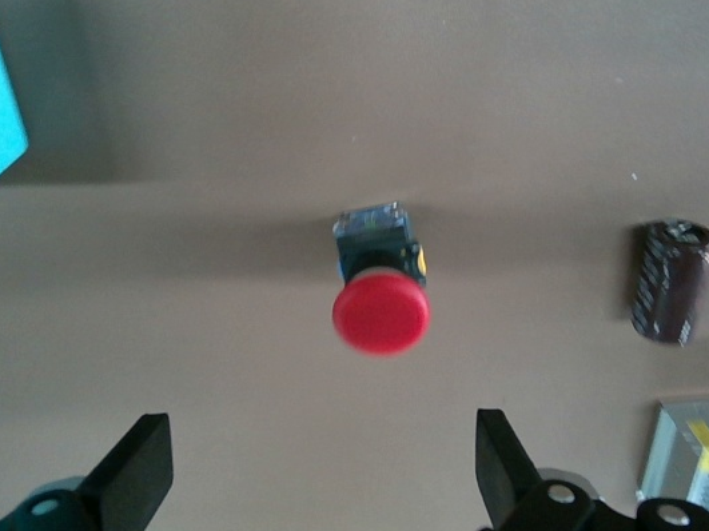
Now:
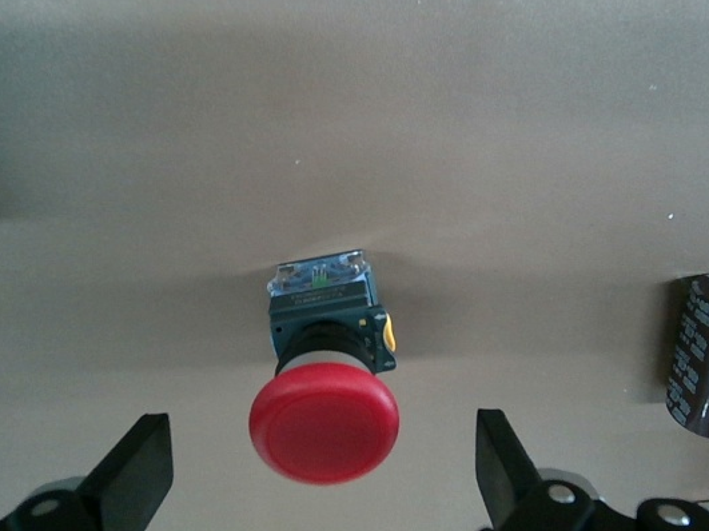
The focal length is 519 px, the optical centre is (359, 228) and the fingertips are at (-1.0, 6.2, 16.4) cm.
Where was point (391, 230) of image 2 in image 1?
[422, 186]
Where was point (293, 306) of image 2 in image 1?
[353, 241]
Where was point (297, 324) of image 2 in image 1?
[357, 253]
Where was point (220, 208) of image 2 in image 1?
[297, 171]
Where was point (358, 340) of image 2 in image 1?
[400, 263]
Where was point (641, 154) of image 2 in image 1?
[612, 129]
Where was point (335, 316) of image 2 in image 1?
[384, 247]
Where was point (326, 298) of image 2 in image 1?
[376, 236]
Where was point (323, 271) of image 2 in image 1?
[372, 218]
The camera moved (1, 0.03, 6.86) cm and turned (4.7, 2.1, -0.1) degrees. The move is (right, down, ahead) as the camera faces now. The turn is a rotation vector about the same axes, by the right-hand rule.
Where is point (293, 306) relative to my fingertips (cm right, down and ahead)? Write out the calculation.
Match in image 1: (353, 241)
Lens distortion: small
Corrected for the turn = (353, 241) rotated by (-4.7, -2.1, 0.1) degrees = (334, 284)
Parallax in x = 334 - 293 = 41 px
Pixels from centre = 334 - 359 = -25 px
Depth = (focal length * move right - pixels from centre * move ahead) / parallax = (519 * 1 - (-25) * 6.86) / 41 = (519 - (-171.5)) / 41 = 690.5 / 41 = 16.8 cm
Right of the camera = (x - centre x) * depth / focal length = (293 - 359) * 16.8 / 519 = -2.1 cm
Down from the camera = (y - centre y) * depth / focal length = (306 - 228) * 16.8 / 519 = 2.5 cm
Offset = (right, down, depth) - fingertips = (-2.1, 2.5, 16.8) - (-1.0, 6.2, 16.4) = (-1.1, -3.7, 0.4) cm
Is that point where the fingertips would close? no
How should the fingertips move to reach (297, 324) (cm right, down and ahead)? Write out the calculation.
Match in image 1: (357, 253)
Lens distortion: small
Corrected for the turn = (357, 253) rotated by (-4.7, -2.1, 0.1) degrees = (338, 296)
Parallax in x = 338 - 297 = 41 px
Pixels from centre = 338 - 359 = -21 px
Depth = (focal length * move right - pixels from centre * move ahead) / parallax = (519 * 1 - (-21) * 6.86) / 41 = (519 - (-144.06)) / 41 = 663.06 / 41 = 16.2 cm
Right of the camera = (x - centre x) * depth / focal length = (297 - 359) * 16.2 / 519 = -1.9 cm
Down from the camera = (y - centre y) * depth / focal length = (324 - 228) * 16.2 / 519 = 3.0 cm
Offset = (right, down, depth) - fingertips = (-1.9, 3.0, 16.2) - (-1.0, 6.2, 16.4) = (-0.9, -3.2, -0.2) cm
Is that point where the fingertips would close? no
